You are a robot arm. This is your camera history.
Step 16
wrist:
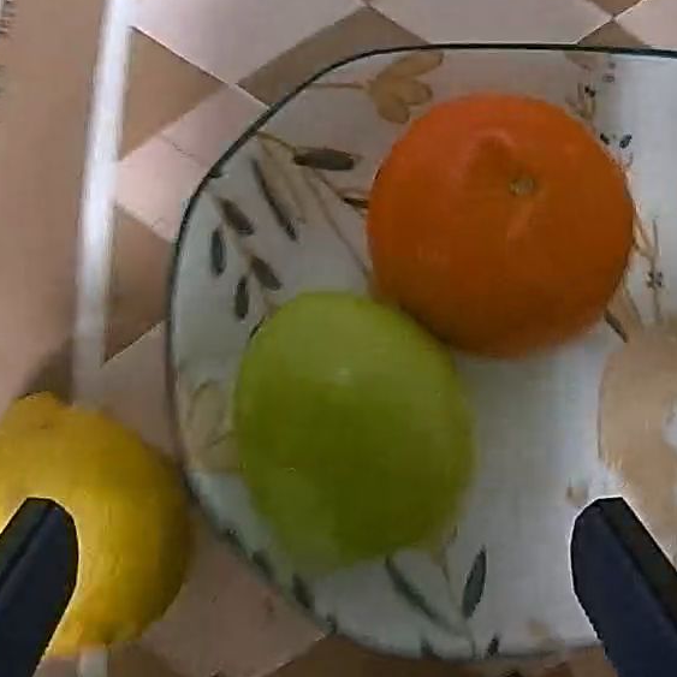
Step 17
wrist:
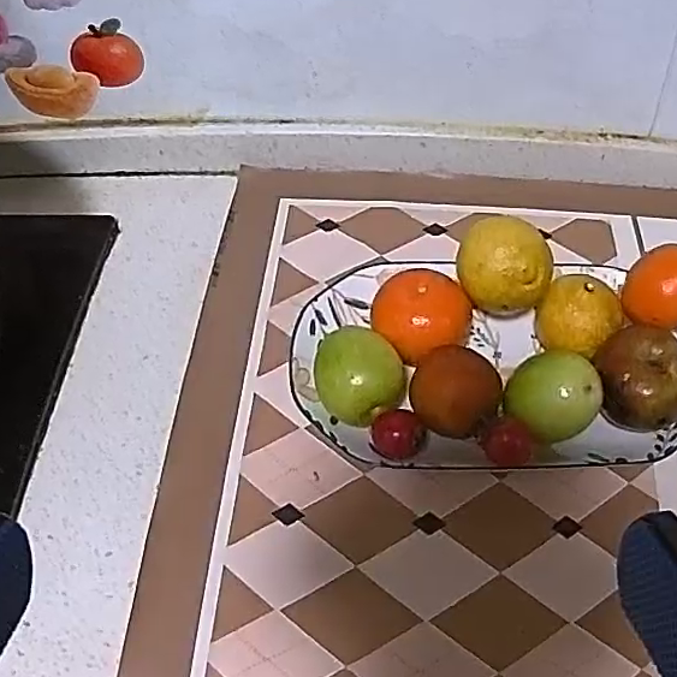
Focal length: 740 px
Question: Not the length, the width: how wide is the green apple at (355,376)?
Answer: 0.052 m

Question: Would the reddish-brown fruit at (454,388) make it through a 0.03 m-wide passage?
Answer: No

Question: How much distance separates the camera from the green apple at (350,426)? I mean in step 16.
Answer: 0.145 m

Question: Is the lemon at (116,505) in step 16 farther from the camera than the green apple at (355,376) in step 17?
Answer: No

